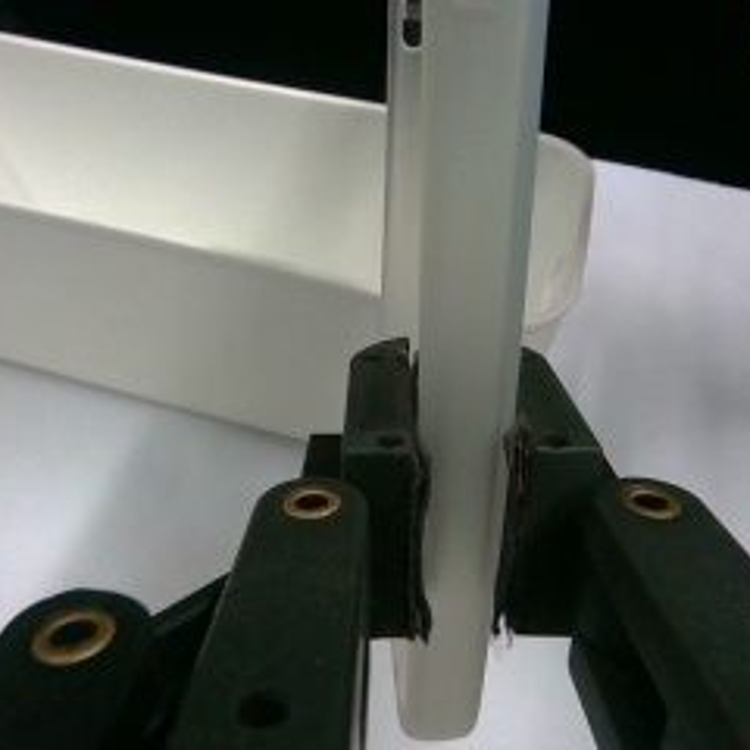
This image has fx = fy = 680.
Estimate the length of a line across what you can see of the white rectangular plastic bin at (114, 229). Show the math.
True size ≈ 12.4 cm
Opposite edges: (31, 364), (89, 54)
Size in pixels = √((89 − 31)² + (364 − 54)²) = 315 px
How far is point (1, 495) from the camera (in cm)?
24.5
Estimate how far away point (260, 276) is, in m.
0.194
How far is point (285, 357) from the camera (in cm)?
22.1
